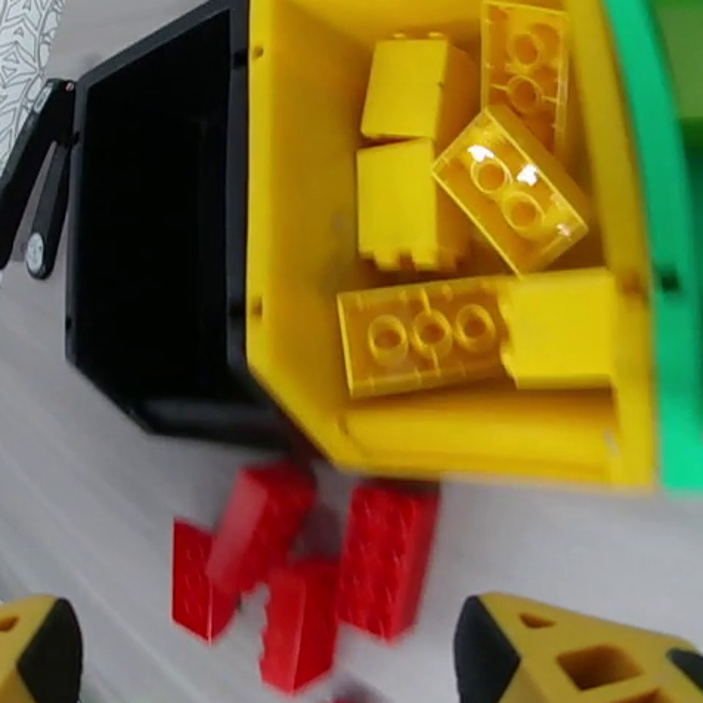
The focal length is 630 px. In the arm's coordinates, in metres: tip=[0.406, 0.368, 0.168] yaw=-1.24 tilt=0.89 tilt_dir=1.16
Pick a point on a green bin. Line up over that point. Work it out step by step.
Green bin: at (672, 356)
Going straight down, the gripper lands at: (569, 480)
Error right in the picture: about 0.048 m
Error up in the picture: about 0.043 m
Picture right, in the arm's axes = (cos(yaw), sin(yaw)) = (cos(-1.24), sin(-1.24)) = (0.325, -0.946)
Picture up, in the arm's axes = (-sin(yaw), cos(yaw)) = (0.946, 0.325)
Move = error right * picture right + error up * picture up = 0.048 * (0.325, -0.946) + 0.043 * (0.946, 0.325) = (0.056, -0.031) m
Target = tip + move = (0.406, 0.368) + (0.056, -0.031) = (0.462, 0.337) m
Length of the move = sqrt(0.056^2 + (-0.031)^2) = 0.064 m
Lined up already (within 0.02 m)? 0.064 >= 0.02, so no
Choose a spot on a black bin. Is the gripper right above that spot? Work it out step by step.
Black bin: at (148, 268)
Going straight down, the gripper lands at: (569, 480)
Error right in the picture: about -0.190 m
Error up in the picture: about 0.093 m
Picture right, in the arm's axes = (cos(yaw), sin(yaw)) = (cos(-1.24), sin(-1.24)) = (0.325, -0.946)
Picture up, in the arm's axes = (-sin(yaw), cos(yaw)) = (0.946, 0.325)
Move = error right * picture right + error up * picture up = -0.190 * (0.325, -0.946) + 0.093 * (0.946, 0.325) = (0.026, 0.210) m
Target = tip + move = (0.406, 0.368) + (0.026, 0.210) = (0.432, 0.578) m
Length of the move = sqrt(0.026^2 + 0.210^2) = 0.212 m
Lined up (within 0.02 m)? 0.212 >= 0.02, so no
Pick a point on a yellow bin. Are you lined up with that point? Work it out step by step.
Yellow bin: at (297, 208)
Going straight down, the gripper lands at: (569, 480)
Error right in the picture: about -0.068 m
Error up in the picture: about 0.094 m
Picture right, in the arm's axes = (cos(yaw), sin(yaw)) = (cos(-1.24), sin(-1.24)) = (0.325, -0.946)
Picture up, in the arm's axes = (-sin(yaw), cos(yaw)) = (0.946, 0.325)
Move = error right * picture right + error up * picture up = -0.068 * (0.325, -0.946) + 0.094 * (0.946, 0.325) = (0.067, 0.095) m
Target = tip + move = (0.406, 0.368) + (0.067, 0.095) = (0.473, 0.463) m
Length of the move = sqrt(0.067^2 + 0.095^2) = 0.116 m
Lined up (within 0.02 m)? 0.116 >= 0.02, so no
